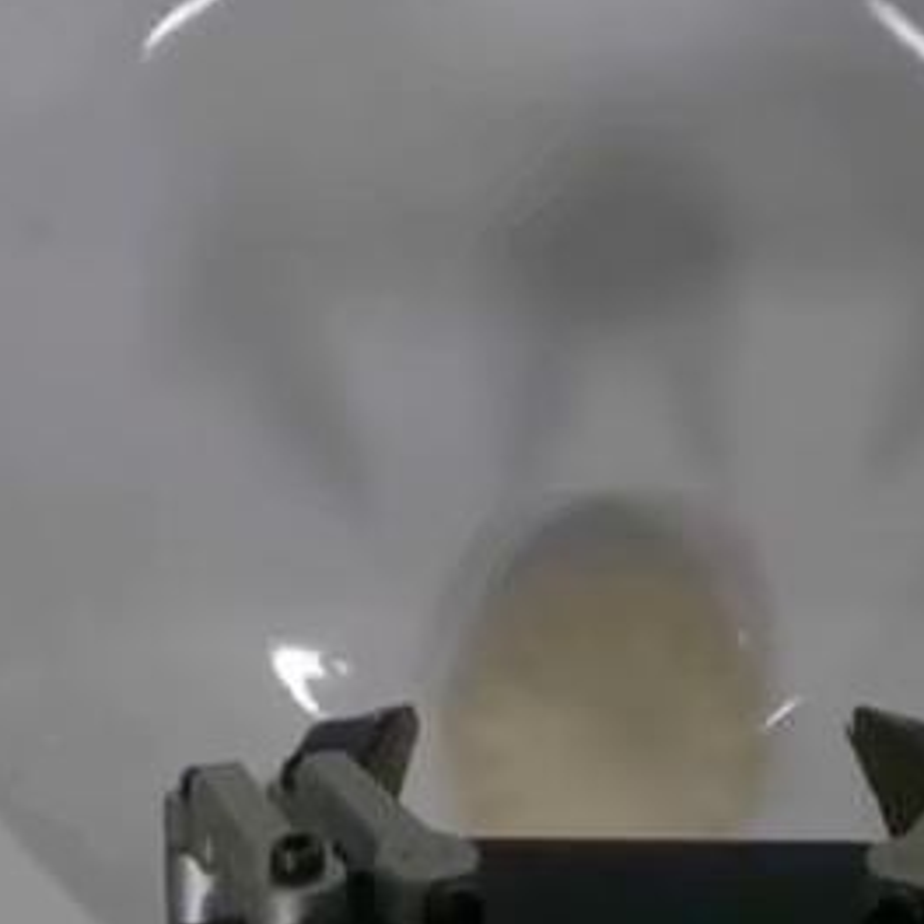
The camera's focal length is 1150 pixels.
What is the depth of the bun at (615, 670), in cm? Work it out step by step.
Actual size ≈ 8.0 cm
Endpoints: (453, 670), (764, 670)
Size in pixels = 764 − 453 = 311 px
Distance = focal length × actual size ÷ size in pixels = 1150 × 8.0 ÷ 311 = 29.6 cm
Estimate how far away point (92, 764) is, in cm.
28.1
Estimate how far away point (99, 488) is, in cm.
28.0
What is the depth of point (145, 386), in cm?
28.0
